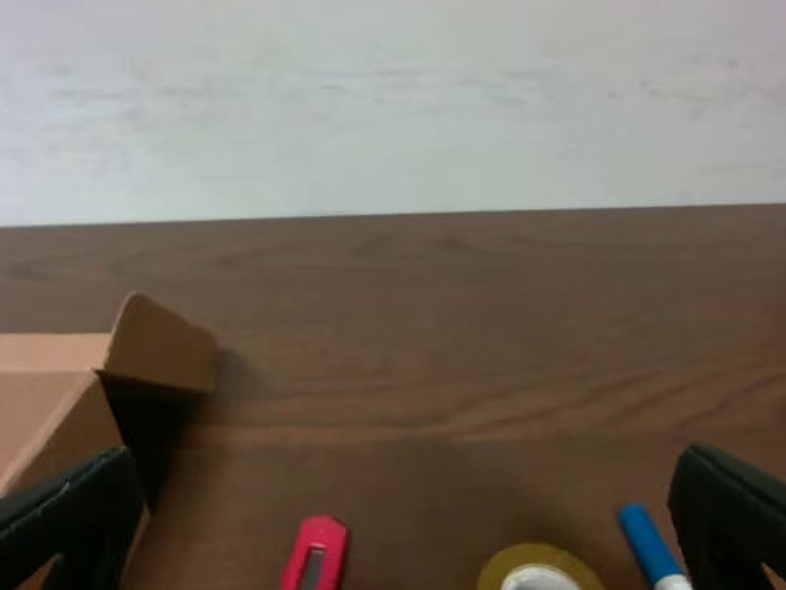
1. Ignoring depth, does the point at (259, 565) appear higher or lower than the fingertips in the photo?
lower
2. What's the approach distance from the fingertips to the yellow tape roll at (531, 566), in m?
0.093 meters
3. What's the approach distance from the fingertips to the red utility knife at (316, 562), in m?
0.105 meters
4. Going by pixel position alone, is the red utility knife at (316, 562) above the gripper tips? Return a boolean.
false
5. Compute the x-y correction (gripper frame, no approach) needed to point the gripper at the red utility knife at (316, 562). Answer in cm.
left by 3.7 centimeters, down by 15.3 centimeters
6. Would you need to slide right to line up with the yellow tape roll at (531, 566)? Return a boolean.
true
